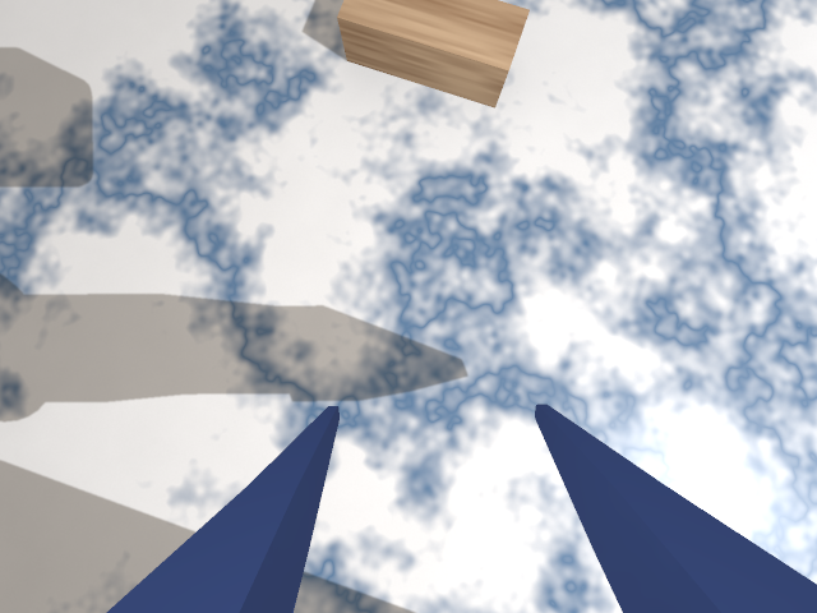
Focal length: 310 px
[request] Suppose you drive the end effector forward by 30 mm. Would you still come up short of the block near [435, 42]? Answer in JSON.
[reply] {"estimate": true}
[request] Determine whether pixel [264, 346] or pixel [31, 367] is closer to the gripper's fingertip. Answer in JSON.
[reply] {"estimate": "pixel [264, 346]"}
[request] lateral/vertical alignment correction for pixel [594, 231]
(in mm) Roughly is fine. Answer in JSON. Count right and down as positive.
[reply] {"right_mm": 75, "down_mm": -59}
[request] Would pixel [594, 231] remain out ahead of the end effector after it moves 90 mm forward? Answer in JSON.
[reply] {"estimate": false}
